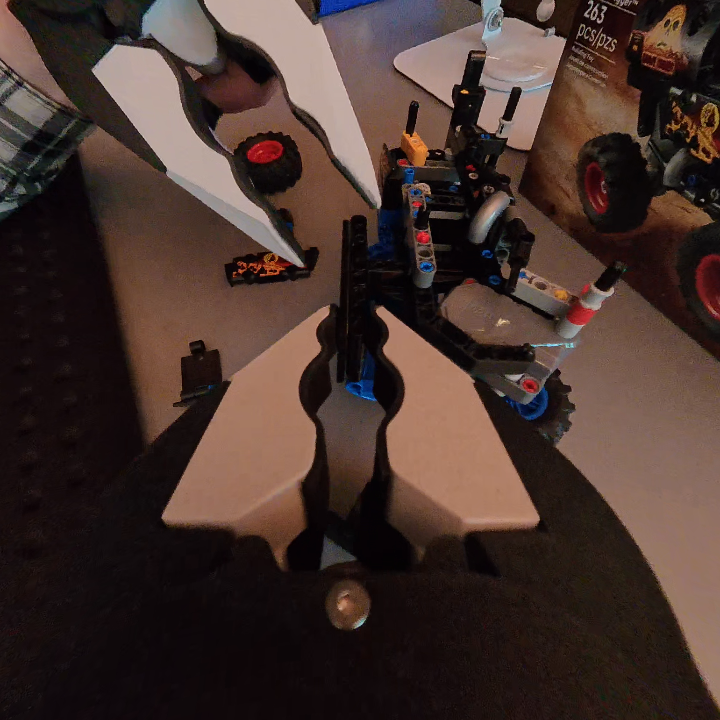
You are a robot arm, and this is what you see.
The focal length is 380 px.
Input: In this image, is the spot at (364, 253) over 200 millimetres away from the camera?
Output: No
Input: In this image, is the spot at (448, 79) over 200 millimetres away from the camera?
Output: Yes
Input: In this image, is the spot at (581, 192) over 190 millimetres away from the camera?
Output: Yes
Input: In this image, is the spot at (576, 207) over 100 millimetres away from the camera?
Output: Yes
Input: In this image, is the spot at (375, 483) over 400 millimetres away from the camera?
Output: No
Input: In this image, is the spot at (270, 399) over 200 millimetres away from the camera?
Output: No
